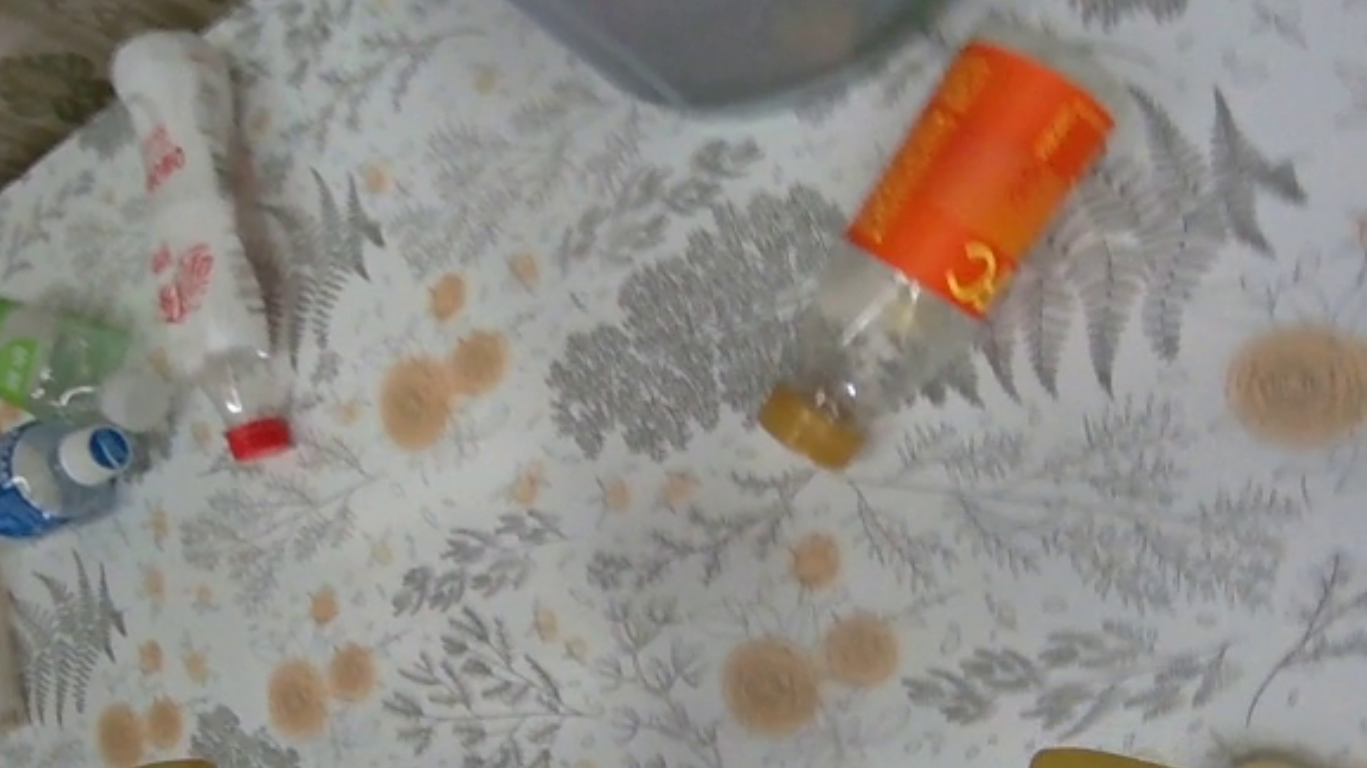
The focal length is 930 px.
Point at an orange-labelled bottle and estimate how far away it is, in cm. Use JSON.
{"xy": [1017, 119], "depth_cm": 28.9}
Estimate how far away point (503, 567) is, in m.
0.438
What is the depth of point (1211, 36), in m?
0.320
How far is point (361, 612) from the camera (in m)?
0.474
